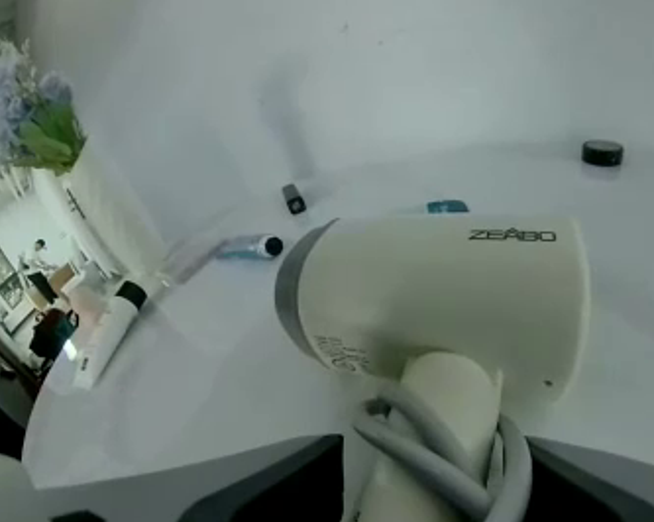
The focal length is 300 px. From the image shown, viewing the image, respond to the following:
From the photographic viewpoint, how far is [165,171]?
1.038 metres

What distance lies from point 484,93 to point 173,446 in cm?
48.8

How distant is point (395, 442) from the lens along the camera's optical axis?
6.9 cm

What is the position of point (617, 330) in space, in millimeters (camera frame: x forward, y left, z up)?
(101, -146, -34)

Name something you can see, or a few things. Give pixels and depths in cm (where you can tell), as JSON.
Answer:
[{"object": "handle", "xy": [444, 403], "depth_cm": 7.1}, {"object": "hair dryer", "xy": [435, 295], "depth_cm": 8.2}, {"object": "cord", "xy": [507, 481]}]

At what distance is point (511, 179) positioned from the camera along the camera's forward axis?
0.883 feet

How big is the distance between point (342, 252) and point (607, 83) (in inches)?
15.99

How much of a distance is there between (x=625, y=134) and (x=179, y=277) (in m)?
0.579

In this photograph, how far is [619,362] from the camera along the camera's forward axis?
89 mm

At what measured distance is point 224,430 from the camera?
0.513 ft

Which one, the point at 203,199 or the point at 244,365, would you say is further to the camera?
the point at 203,199

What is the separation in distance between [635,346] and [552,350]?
3.53 inches

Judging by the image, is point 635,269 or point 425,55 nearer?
point 635,269

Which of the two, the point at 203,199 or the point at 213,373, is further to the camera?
the point at 203,199

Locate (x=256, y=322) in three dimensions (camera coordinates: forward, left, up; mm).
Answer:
(228, 54, -46)

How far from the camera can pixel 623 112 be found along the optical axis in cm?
23.0

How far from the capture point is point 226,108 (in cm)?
67.3

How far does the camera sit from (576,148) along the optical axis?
0.926 feet
